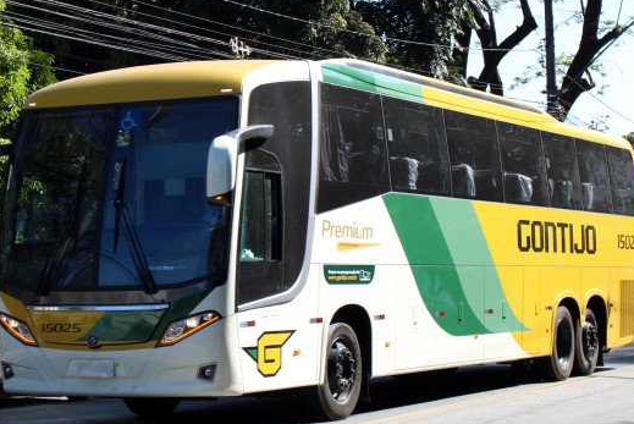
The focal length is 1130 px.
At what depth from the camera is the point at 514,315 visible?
53.0 ft

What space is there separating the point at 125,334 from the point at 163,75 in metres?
2.62

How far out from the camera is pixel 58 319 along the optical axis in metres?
10.7

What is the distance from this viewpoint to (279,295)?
439 inches

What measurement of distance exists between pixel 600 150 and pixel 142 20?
14184mm

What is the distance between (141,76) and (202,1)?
58.3 ft

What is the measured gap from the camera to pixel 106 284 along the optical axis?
34.7 feet

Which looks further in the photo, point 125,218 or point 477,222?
point 477,222

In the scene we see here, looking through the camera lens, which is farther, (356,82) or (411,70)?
(411,70)

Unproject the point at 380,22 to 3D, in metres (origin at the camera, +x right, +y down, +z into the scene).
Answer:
(1.77, -5.29, 31.70)

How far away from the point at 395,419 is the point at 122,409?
12.9 ft

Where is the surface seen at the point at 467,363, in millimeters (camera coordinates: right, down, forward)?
(1964, 1981, 14894)

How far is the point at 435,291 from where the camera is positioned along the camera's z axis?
46.6ft

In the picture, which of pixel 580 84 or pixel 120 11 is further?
pixel 580 84

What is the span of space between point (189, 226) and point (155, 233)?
0.33 metres

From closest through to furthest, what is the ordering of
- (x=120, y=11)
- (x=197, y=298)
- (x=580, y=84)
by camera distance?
(x=197, y=298) < (x=120, y=11) < (x=580, y=84)

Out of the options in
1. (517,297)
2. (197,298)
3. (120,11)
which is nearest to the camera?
(197,298)

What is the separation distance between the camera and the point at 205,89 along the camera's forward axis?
35.8 feet

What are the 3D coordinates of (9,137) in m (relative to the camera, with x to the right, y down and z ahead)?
(-6.40, -1.55, 23.45)

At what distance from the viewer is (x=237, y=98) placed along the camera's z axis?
10.8 metres

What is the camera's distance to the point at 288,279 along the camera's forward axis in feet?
37.2

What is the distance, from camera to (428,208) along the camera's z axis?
1407 cm

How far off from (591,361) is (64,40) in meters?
17.2
